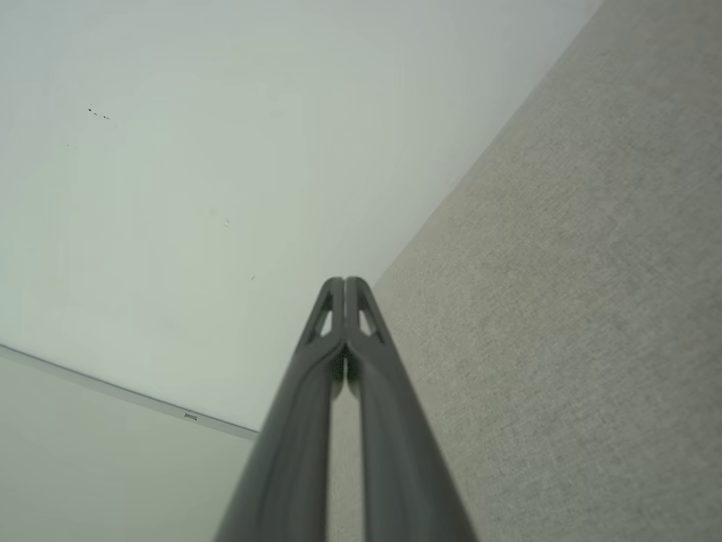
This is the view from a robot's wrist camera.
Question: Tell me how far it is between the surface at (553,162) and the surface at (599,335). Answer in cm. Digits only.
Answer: 14.7

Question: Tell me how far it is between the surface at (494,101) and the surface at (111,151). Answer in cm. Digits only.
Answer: 65.1

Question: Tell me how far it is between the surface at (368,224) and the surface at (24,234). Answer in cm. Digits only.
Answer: 76.0

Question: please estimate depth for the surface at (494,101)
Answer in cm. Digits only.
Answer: 54.2

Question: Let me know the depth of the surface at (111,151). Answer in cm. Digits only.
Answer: 62.8

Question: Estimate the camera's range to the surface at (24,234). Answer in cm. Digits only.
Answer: 75.1

